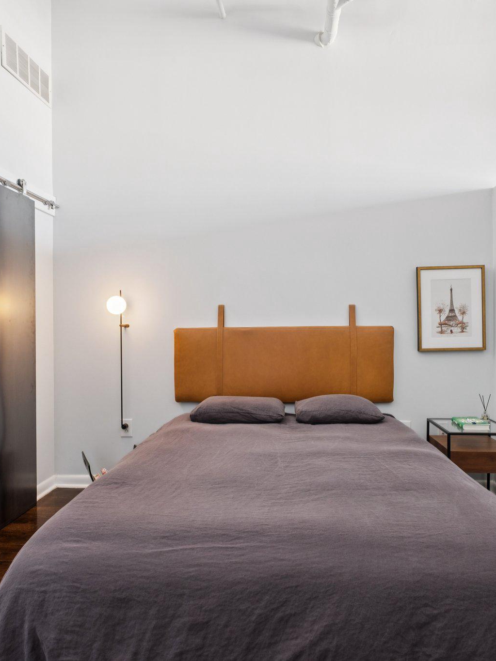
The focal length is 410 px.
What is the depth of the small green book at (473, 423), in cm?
284.6
